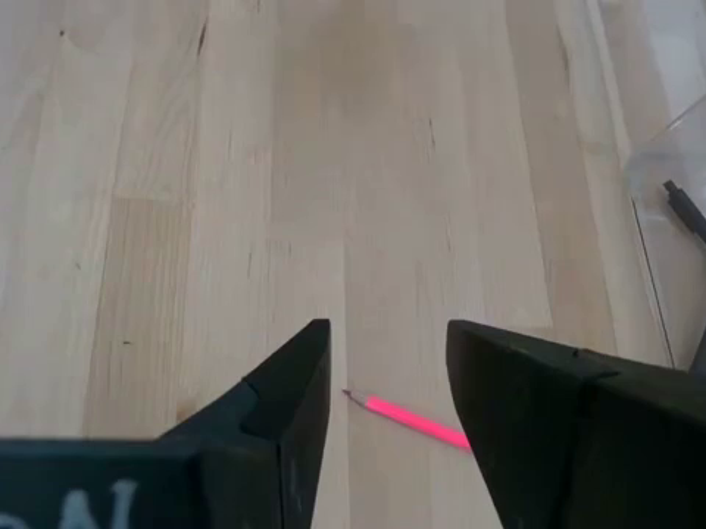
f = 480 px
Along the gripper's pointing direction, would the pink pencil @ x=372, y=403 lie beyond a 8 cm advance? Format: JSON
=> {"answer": true}
